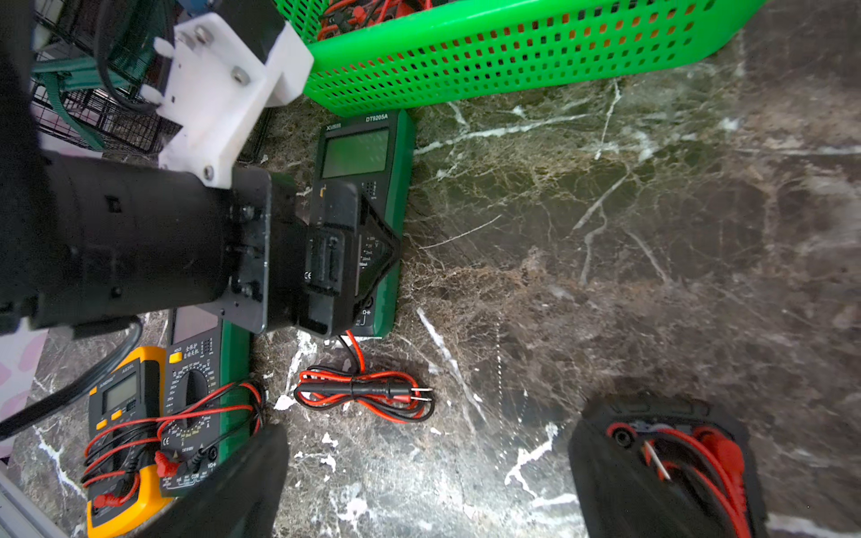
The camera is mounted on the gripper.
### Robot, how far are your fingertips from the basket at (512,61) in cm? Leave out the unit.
20.6

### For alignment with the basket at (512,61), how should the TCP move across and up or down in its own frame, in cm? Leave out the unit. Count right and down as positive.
[5.3, -11.3]

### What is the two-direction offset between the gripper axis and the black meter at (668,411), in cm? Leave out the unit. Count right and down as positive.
[11.4, 3.2]

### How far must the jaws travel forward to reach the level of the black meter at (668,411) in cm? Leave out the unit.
3.9

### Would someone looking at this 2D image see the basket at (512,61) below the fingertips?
no

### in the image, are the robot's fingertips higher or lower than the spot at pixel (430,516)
higher

